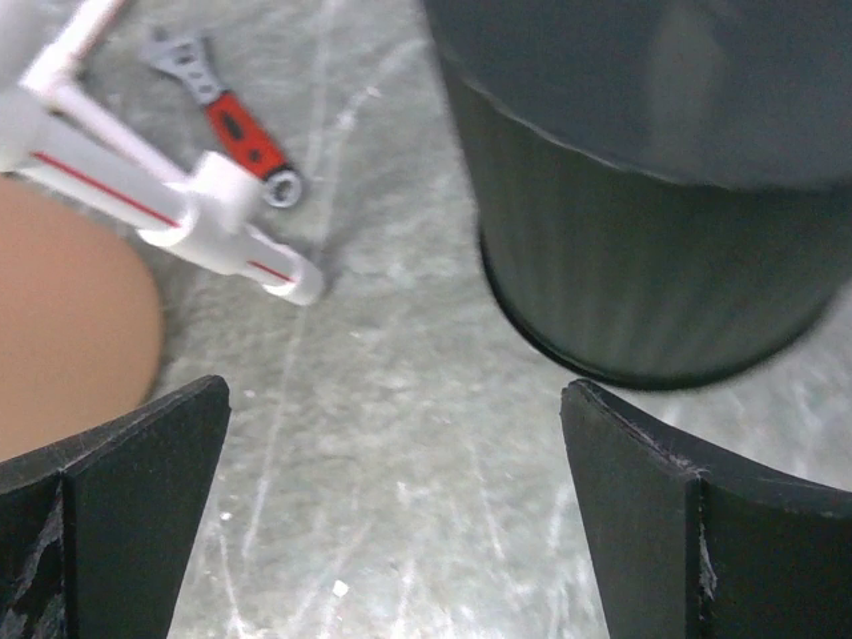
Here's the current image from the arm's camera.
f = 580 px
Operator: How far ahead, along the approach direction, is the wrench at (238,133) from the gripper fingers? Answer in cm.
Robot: approx. 34.8 cm
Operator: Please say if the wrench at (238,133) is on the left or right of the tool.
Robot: left
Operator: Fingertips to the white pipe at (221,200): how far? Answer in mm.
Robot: approx. 194 mm
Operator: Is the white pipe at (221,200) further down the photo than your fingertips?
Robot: no
